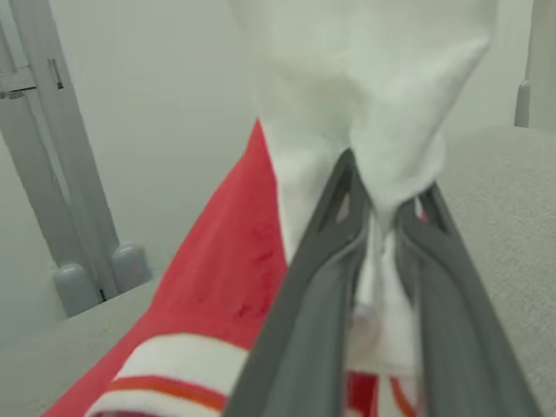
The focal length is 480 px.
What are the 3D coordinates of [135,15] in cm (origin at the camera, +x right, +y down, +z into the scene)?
(-17.0, -23.2, 57.3)

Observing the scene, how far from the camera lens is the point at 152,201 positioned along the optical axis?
695 millimetres

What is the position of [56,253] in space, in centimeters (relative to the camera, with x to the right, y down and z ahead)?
(-27.5, 5.3, 66.4)

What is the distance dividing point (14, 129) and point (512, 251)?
1.781 ft

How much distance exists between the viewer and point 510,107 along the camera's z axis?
1065 mm

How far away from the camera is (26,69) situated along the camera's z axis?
0.551m

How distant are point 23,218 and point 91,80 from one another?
0.607ft

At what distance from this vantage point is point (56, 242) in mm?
658

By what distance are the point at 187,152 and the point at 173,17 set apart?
18.5cm

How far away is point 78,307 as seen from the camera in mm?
696

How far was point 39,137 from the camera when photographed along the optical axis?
59.1 cm

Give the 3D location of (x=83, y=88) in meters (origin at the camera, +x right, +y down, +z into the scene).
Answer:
(-0.226, -0.143, 0.585)

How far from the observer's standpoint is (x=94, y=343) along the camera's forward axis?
38.1 centimetres

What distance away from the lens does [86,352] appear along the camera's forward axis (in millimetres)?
373

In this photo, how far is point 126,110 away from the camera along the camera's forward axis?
62.0 cm
